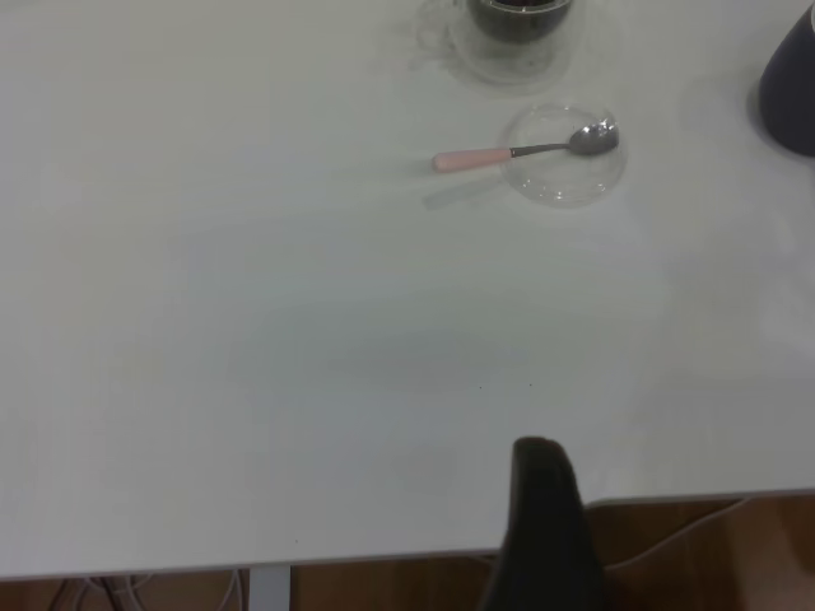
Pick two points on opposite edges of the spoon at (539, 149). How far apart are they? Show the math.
Physical size ≈ 13.4 cm
Edges: (435, 171), (617, 134)
Apparent size = sqrt((617 - 435)^2 + (171 - 134)^2) = 186 px
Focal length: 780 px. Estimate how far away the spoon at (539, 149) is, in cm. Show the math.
Distance from the camera = focal length * physical size / apparent size = 780 * 13.4 / 186 = 56.2 cm
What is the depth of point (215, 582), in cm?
118.2
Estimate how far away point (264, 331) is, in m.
0.51
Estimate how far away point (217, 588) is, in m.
1.18
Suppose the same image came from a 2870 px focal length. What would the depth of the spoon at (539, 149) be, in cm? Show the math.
Distance from the camera = focal length * physical size / apparent size = 2870 * 13.4 / 186 = 206.8 cm
